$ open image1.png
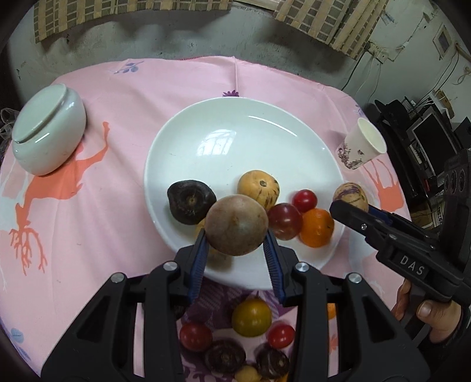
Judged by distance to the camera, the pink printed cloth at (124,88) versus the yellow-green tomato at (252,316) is farther.
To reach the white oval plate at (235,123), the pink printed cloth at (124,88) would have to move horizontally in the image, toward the right.
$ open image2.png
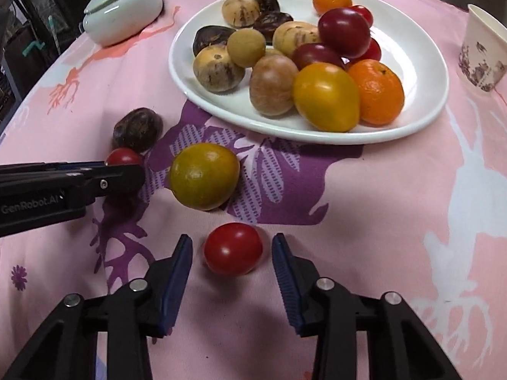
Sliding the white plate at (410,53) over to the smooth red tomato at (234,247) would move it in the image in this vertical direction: down.
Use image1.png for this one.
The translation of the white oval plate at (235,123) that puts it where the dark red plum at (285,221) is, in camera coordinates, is 0.048 meters to the right, 0.126 meters down and 0.080 meters back.
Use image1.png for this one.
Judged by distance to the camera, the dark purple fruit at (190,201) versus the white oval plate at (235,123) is closer.
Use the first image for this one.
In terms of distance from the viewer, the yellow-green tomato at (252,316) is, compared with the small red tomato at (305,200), closer.
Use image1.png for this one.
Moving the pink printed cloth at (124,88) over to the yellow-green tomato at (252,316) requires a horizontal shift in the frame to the right.
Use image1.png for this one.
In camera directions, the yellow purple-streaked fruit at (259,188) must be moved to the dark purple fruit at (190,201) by 0.067 meters to the left, 0.012 meters down and 0.015 meters back.
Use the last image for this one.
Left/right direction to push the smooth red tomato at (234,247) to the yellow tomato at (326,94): right.
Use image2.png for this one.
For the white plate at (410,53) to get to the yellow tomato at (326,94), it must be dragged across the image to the left.
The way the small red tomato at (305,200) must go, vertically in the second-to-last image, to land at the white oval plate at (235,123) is up.
